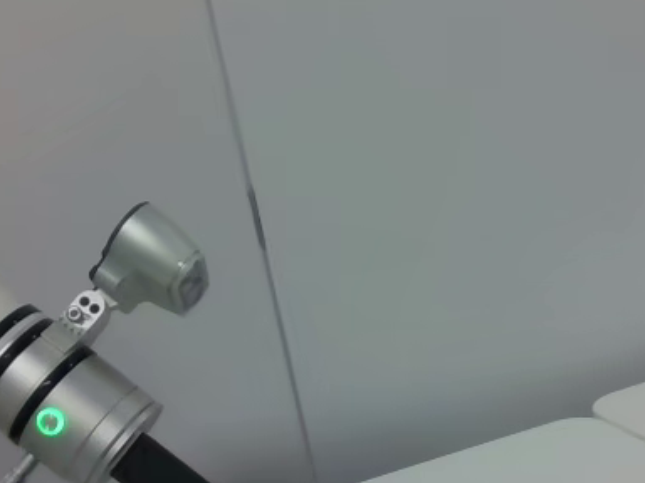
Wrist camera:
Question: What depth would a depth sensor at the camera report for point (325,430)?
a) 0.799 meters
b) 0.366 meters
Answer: a

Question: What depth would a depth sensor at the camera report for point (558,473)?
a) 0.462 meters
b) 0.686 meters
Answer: b

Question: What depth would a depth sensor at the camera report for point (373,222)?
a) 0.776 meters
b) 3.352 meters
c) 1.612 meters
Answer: a

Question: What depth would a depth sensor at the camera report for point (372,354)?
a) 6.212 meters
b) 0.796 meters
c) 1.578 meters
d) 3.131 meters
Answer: b

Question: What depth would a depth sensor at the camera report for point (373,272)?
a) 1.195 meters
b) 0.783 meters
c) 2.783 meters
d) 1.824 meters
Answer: b

